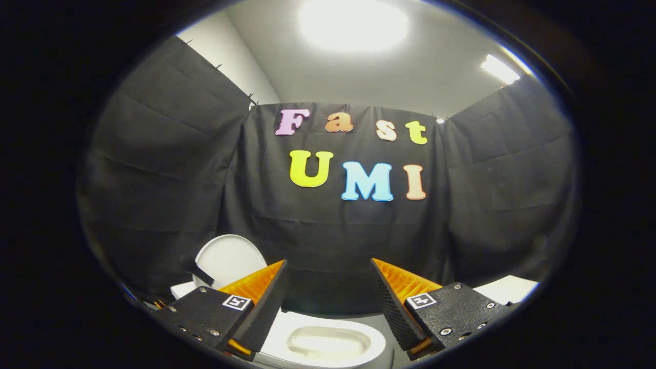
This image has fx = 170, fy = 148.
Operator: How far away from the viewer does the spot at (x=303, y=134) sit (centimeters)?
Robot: 134.5 cm.
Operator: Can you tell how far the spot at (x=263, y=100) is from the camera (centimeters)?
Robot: Roughly 226.7 cm.
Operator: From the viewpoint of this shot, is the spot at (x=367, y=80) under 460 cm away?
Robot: yes
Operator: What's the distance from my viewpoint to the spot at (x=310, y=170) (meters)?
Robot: About 1.219 m from the camera.
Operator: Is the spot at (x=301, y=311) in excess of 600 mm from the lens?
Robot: yes
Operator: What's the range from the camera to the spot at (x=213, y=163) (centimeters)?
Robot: Around 100.4 cm.
